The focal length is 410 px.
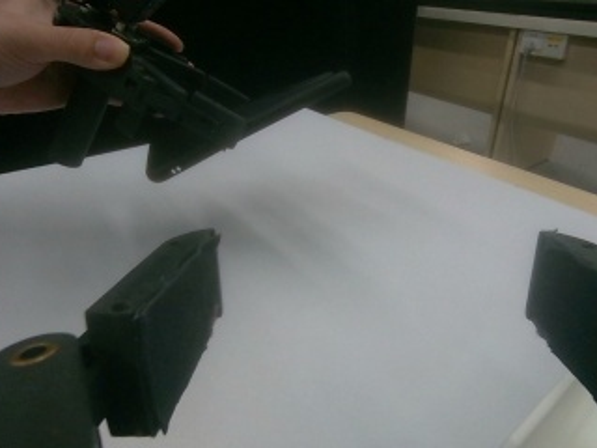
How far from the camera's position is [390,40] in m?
1.44

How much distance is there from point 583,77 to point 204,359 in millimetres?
1654

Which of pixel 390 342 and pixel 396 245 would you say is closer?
pixel 390 342

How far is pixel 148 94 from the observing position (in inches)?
10.09

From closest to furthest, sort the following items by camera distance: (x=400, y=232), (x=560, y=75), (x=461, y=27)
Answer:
(x=400, y=232) → (x=560, y=75) → (x=461, y=27)

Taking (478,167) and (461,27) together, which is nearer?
(478,167)

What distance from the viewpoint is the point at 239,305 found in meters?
0.30

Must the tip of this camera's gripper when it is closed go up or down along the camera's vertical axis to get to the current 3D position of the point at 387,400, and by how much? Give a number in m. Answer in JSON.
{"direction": "down", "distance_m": 0.092}

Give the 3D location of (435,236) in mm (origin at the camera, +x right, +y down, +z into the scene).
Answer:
(124, 11, 358)

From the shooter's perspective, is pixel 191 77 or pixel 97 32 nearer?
pixel 97 32

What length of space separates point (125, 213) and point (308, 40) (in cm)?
132.0

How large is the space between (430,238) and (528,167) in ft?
6.21

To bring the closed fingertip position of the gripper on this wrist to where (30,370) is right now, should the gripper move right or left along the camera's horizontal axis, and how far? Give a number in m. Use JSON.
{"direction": "left", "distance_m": 0.057}

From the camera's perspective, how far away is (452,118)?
92.91 inches

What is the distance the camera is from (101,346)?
6.6 centimetres

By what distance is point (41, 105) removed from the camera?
0.31 meters

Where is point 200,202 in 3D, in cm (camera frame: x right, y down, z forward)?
(-10.0, -2.2, 43.1)

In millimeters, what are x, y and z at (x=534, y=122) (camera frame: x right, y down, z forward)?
(956, -413, 1555)

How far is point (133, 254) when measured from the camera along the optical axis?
35.7cm

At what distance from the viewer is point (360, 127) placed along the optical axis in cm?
65.8

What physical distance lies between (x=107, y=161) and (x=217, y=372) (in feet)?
1.24

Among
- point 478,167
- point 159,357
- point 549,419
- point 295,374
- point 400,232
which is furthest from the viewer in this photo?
point 478,167

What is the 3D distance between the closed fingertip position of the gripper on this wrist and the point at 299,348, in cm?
16.5

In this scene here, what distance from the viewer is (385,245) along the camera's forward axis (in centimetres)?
35.1

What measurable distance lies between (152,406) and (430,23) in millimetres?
1999

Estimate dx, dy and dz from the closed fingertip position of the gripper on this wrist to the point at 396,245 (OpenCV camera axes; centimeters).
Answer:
(6.6, 1.2, 23.9)

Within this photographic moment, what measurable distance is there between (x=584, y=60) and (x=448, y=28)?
57.0 centimetres
